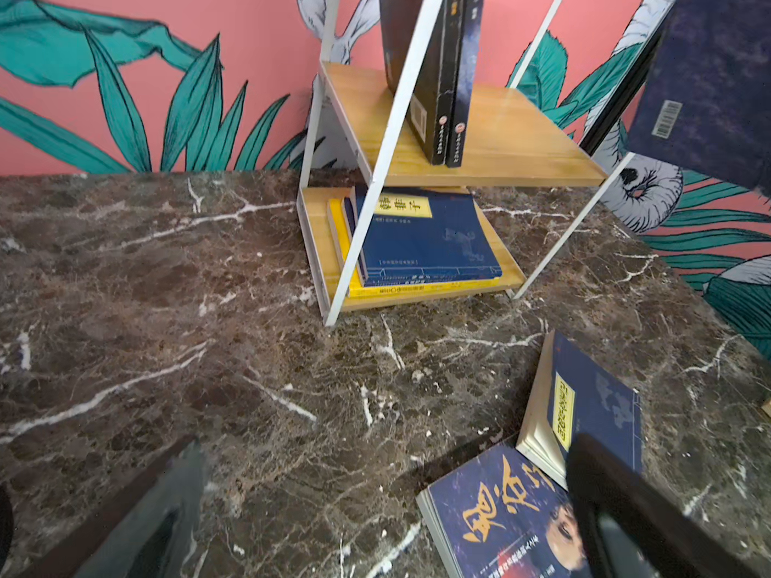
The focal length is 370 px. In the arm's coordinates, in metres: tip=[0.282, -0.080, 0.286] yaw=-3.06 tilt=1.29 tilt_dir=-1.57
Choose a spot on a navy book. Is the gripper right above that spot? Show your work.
Navy book: at (497, 512)
Going straight down, the gripper lands: below the image
Error right in the image ≈ 0.177 m
Error up in the image ≈ 0.053 m
Image right, in the arm's axes = (cos(yaw), sin(yaw)) = (cos(-3.06), sin(-3.06)) = (-0.997, -0.082)
Image up, in the arm's axes = (-sin(yaw), cos(yaw)) = (0.082, -0.997)
Move = error right * image right + error up * image up = 0.177 * (-0.997, -0.082) + 0.053 * (0.082, -0.997) = (-0.172, -0.067) m
Target = tip + move = (0.282, -0.080) + (-0.172, -0.067) = (0.110, -0.147) m
Length of the move = sqrt((-0.172)^2 + (-0.067)^2) = 0.185 m
Lined up (within 0.02 m)? 0.185 >= 0.02, so no
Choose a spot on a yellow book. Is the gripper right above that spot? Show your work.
Yellow book: at (336, 208)
Going straight down, the gripper lands: below the image
Error right in the image ≈ -0.002 m
Error up in the image ≈ 0.357 m
Image right, in the arm's axes = (cos(yaw), sin(yaw)) = (cos(-3.06), sin(-3.06)) = (-0.997, -0.082)
Image up, in the arm's axes = (-sin(yaw), cos(yaw)) = (0.082, -0.997)
Move = error right * image right + error up * image up = -0.002 * (-0.997, -0.082) + 0.357 * (0.082, -0.997) = (0.031, -0.356) m
Target = tip + move = (0.282, -0.080) + (0.031, -0.356) = (0.313, -0.436) m
Length of the move = sqrt(0.031^2 + (-0.356)^2) = 0.357 m
Lined up (within 0.02 m)? 0.357 >= 0.02, so no
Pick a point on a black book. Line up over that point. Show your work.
Black book: at (464, 71)
Going straight down, the gripper lands: below the image
Error right in the image ≈ 0.063 m
Error up in the image ≈ 0.247 m
Image right, in the arm's axes = (cos(yaw), sin(yaw)) = (cos(-3.06), sin(-3.06)) = (-0.997, -0.082)
Image up, in the arm's axes = (-sin(yaw), cos(yaw)) = (0.082, -0.997)
Move = error right * image right + error up * image up = 0.063 * (-0.997, -0.082) + 0.247 * (0.082, -0.997) = (-0.043, -0.251) m
Target = tip + move = (0.282, -0.080) + (-0.043, -0.251) = (0.239, -0.331) m
Length of the move = sqrt((-0.043)^2 + (-0.251)^2) = 0.255 m
Lined up to begin with (within 0.02 m)? 0.255 >= 0.02, so no
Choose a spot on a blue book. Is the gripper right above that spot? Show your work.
Blue book: at (424, 245)
Going straight down, the gripper lands: below the image
Error right in the image ≈ 0.112 m
Error up in the image ≈ 0.305 m
Image right, in the arm's axes = (cos(yaw), sin(yaw)) = (cos(-3.06), sin(-3.06)) = (-0.997, -0.082)
Image up, in the arm's axes = (-sin(yaw), cos(yaw)) = (0.082, -0.997)
Move = error right * image right + error up * image up = 0.112 * (-0.997, -0.082) + 0.305 * (0.082, -0.997) = (-0.087, -0.313) m
Target = tip + move = (0.282, -0.080) + (-0.087, -0.313) = (0.195, -0.393) m
Length of the move = sqrt((-0.087)^2 + (-0.313)^2) = 0.325 m
Lined up (within 0.02 m)? 0.325 >= 0.02, so no
